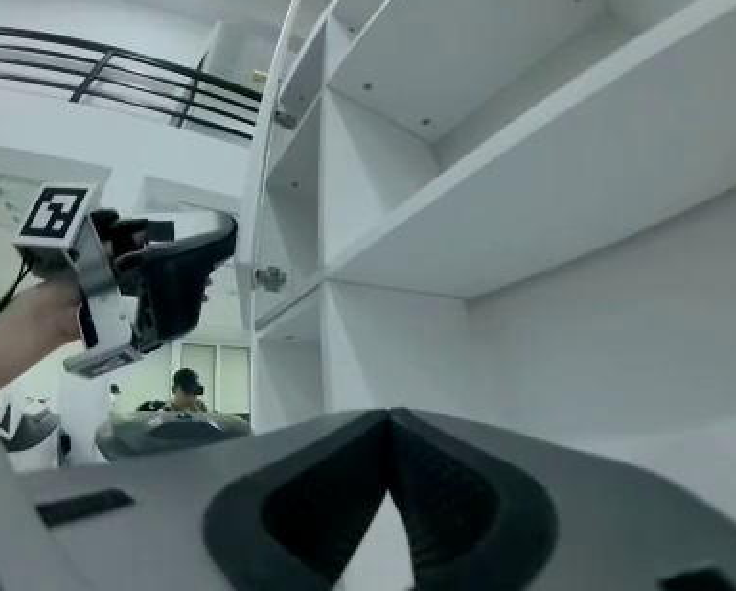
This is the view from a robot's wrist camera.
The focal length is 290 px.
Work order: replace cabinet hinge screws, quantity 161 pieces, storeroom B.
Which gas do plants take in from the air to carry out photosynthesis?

Plants take in carbon dioxide for photosynthesis.

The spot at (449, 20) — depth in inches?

11.0 in.

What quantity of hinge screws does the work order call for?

The work order calls for 161 pieces.

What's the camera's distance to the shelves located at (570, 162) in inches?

5.4 in.

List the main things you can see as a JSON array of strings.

["white shelves", "metal hinges", "black railing", "black-and-white square marker", "dark hand-held device", "arm", "person in the background", "gripper jaws"]

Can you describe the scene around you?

I'm facing the inside of a white cabinet with empty shelves, and my dark gripper jaws are at the bottom of the view. On the left, an arm reaches in beside a dark device with black-and-white square markers mounted on it. Behind that are a person in the background and a black railing higher up.

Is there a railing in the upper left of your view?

Yes, there is.

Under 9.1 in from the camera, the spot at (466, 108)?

No.

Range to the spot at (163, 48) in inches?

79.0 in.

